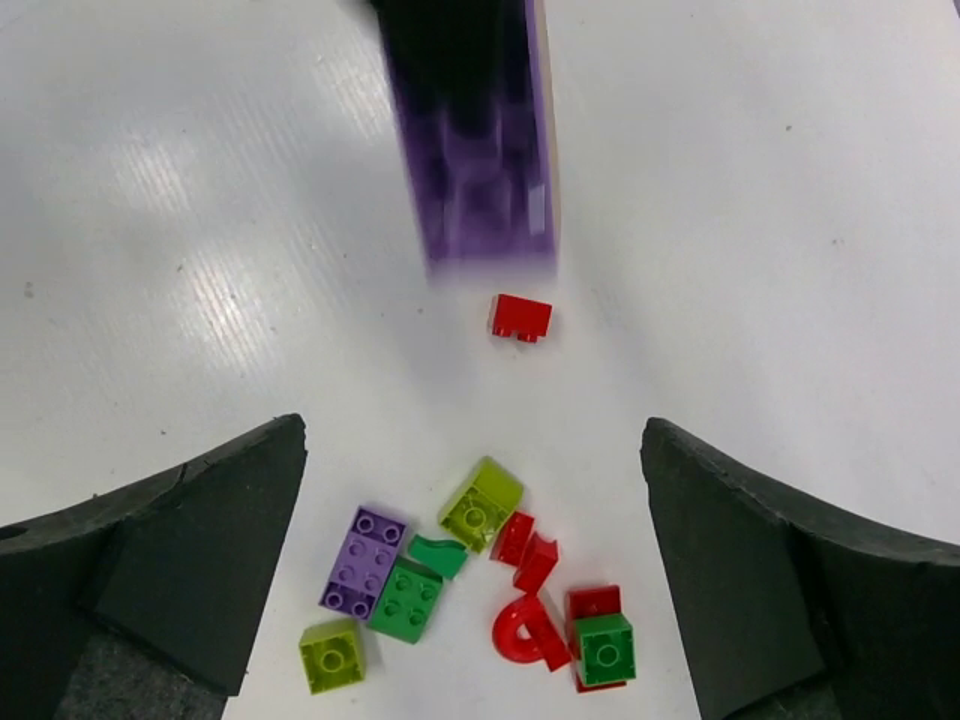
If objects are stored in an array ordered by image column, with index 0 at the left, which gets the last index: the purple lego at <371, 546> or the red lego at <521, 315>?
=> The red lego.
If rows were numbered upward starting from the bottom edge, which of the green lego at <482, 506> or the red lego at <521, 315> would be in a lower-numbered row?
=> The green lego.
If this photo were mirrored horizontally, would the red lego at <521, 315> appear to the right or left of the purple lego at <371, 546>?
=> Left.
